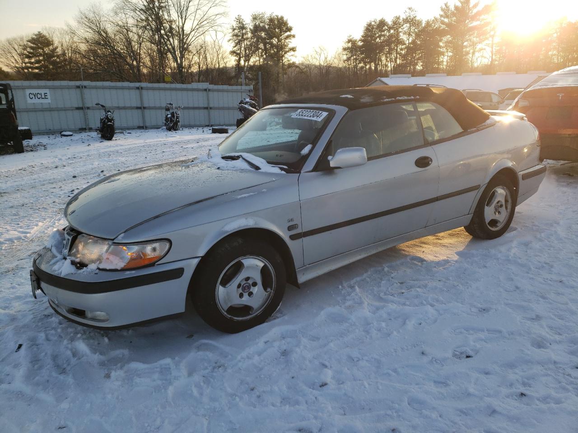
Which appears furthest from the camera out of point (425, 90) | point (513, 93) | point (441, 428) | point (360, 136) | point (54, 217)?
point (513, 93)

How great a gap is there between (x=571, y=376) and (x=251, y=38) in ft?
157

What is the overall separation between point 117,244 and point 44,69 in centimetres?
5193

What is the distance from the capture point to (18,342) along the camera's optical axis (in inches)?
108

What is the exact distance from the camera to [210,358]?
2570 mm

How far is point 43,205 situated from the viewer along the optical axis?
6242mm

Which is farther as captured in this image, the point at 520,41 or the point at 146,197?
the point at 520,41

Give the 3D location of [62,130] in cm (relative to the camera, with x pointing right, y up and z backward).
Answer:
(-975, 372, -1745)

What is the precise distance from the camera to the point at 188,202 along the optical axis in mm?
2666

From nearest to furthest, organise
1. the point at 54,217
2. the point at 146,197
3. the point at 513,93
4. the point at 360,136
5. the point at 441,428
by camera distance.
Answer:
the point at 441,428 → the point at 146,197 → the point at 360,136 → the point at 54,217 → the point at 513,93

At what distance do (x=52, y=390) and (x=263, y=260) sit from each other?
1.46m

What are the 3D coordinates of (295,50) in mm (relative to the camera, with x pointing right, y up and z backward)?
(780, 19757, -48250)

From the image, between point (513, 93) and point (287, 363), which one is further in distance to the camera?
point (513, 93)

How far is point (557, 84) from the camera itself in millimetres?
6715

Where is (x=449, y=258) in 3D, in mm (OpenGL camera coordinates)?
(1586, -413, -4004)

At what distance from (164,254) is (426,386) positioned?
168cm

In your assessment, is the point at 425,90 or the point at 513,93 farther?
the point at 513,93

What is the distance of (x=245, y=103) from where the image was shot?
18391mm

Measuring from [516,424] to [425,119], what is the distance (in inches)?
105

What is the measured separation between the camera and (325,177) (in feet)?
10.1

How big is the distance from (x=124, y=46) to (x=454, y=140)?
37.7 meters

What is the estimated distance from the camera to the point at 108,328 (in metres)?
2.43

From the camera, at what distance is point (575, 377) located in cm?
225
